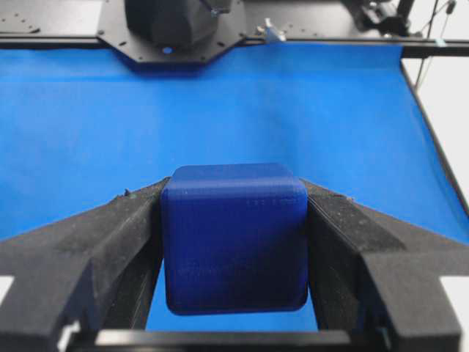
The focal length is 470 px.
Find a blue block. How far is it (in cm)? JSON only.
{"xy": [235, 243], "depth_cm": 14.8}
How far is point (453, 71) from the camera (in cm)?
62.9
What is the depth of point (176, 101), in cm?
56.1
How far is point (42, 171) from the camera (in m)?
0.488
